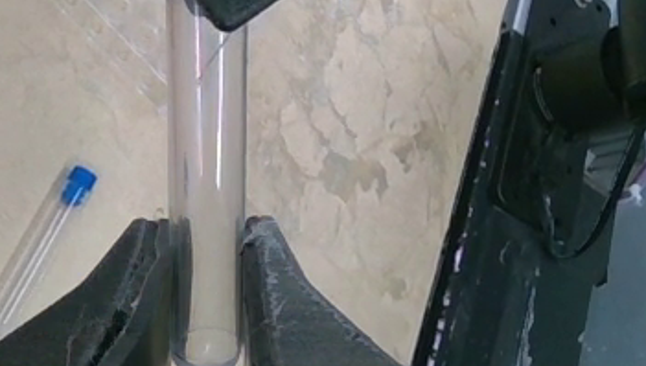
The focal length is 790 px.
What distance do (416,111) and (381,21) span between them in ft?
0.202

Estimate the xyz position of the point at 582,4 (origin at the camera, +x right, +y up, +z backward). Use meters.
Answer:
(0.192, 0.134, -0.599)

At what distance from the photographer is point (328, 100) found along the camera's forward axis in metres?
0.470

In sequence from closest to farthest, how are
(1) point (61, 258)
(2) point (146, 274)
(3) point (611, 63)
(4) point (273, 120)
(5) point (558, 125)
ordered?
(2) point (146, 274), (1) point (61, 258), (4) point (273, 120), (3) point (611, 63), (5) point (558, 125)

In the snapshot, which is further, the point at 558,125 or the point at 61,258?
the point at 558,125

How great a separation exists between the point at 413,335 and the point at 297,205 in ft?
0.346

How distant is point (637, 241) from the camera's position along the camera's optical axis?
602 millimetres

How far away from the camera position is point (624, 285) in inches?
22.99

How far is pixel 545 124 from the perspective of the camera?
54.9 cm

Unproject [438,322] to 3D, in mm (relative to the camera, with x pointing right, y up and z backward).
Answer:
(66, -81, -482)

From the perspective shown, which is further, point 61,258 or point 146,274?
point 61,258

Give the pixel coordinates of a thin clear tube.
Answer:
[208,133]

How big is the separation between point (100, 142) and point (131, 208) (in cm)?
3.6

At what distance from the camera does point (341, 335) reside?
9.2 centimetres

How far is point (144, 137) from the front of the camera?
0.399 m

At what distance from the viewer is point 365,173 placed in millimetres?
476

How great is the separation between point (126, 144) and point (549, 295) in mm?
294

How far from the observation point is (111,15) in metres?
0.395
